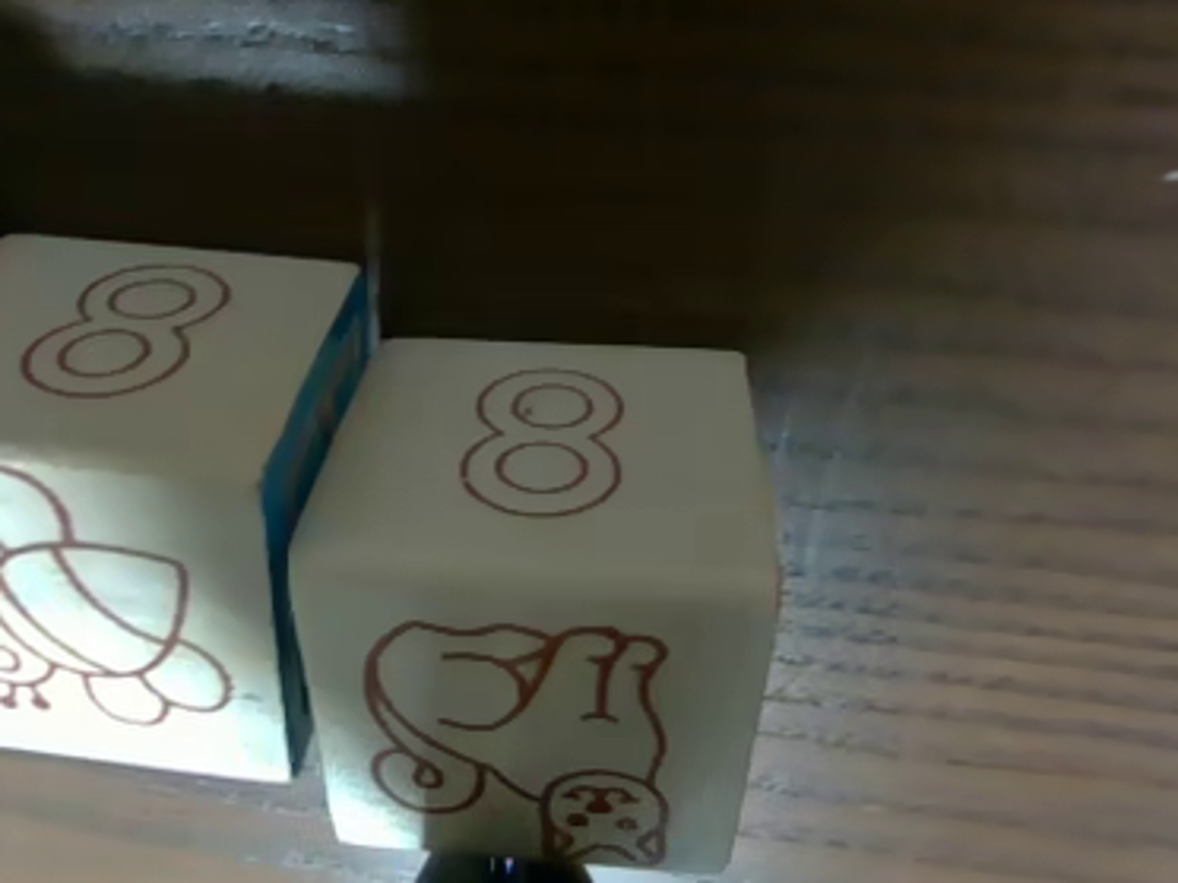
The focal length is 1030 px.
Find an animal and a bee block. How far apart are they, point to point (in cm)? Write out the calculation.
Animal: pixel (505, 701), depth ≈ 6.7 cm
Bee block: pixel (61, 447), depth ≈ 6.1 cm
Difference in the image plane ≈ 3.1 cm
Depth difference = 6.7 - 6.1 = 0.6 cm
Distance = √(difference in the image plane² + depth difference²) = √(3.1² + 0.6²) = 3.2 cm
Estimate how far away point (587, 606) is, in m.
0.062
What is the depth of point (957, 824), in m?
0.115
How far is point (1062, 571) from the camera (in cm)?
9.2
